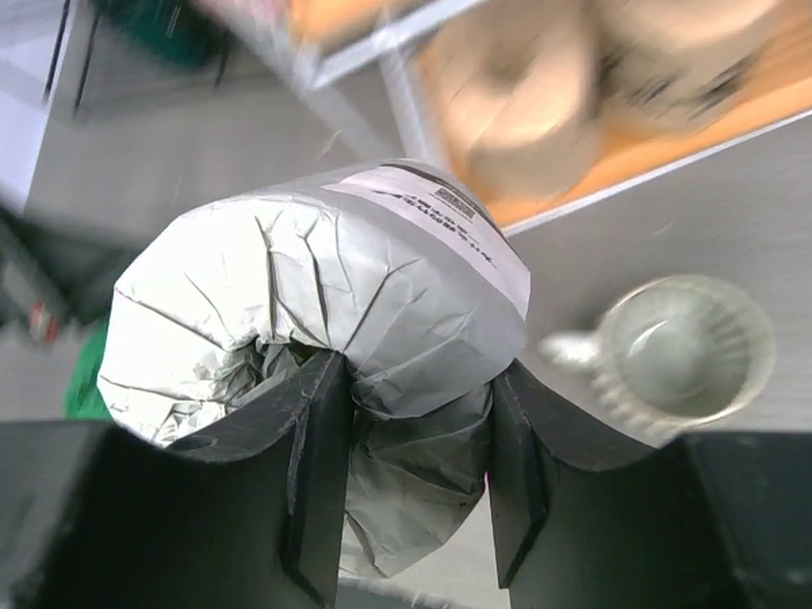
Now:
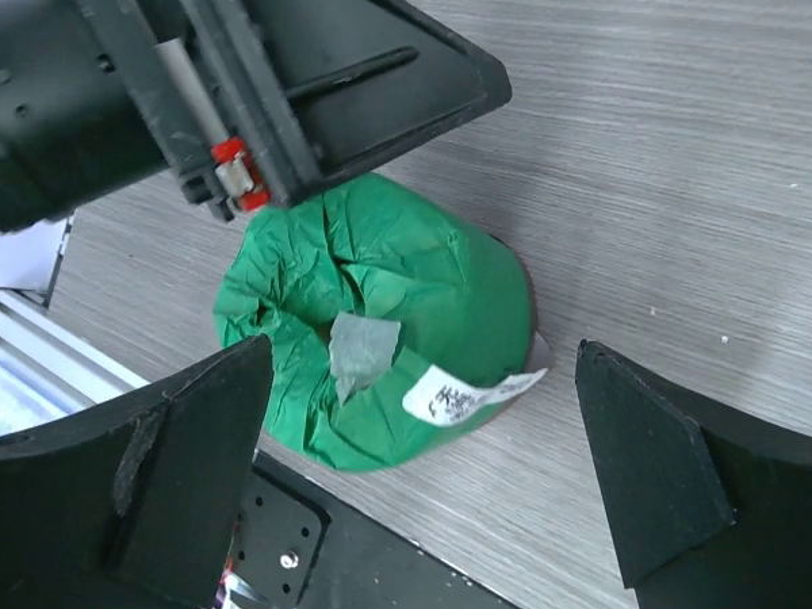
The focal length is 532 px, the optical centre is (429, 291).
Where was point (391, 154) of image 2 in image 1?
moved
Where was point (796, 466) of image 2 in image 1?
on the gripper
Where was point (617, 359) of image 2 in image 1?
on the gripper
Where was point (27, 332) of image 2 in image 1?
out of view
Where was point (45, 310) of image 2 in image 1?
out of view
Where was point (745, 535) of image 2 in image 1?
on the gripper
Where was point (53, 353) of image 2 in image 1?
out of view
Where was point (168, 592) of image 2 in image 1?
on the gripper
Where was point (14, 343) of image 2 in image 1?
out of view
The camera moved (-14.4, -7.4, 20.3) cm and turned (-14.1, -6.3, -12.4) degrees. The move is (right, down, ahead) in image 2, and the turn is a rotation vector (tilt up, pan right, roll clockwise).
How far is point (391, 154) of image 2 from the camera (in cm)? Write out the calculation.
Same point in image 1: it moved, so can't triangulate
Estimated depth ≈ 15.0 cm
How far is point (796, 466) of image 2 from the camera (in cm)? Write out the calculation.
Same point in image 1: it moves with the camera, so can't triangulate
Estimated depth ≈ 6.2 cm
